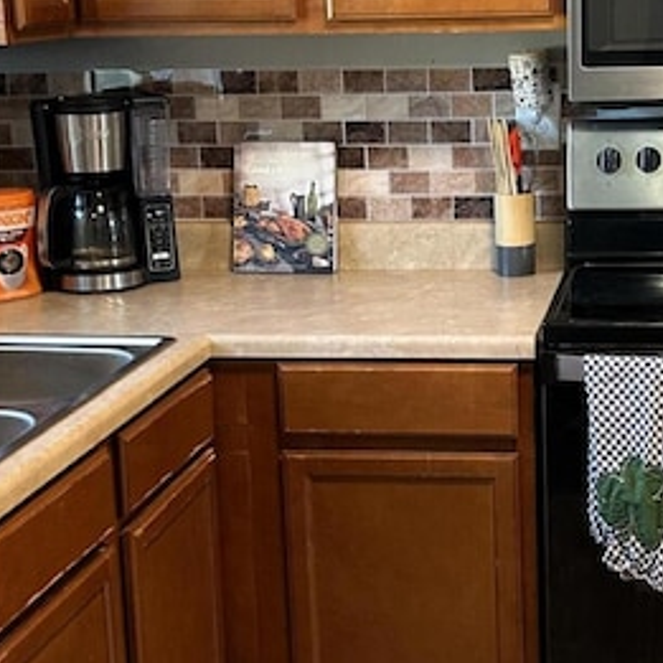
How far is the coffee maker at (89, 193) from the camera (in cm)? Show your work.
Opposite edges: (75, 95), (93, 293)
True size ≈ 37.9 cm
Size in pixels = √((93 − 75)² + (293 − 95)²) = 199 px
Focal length ≈ 1600 px
Depth = focal length × true size / size in pixels = 1600 × 37.9 / 199 = 304.7 cm
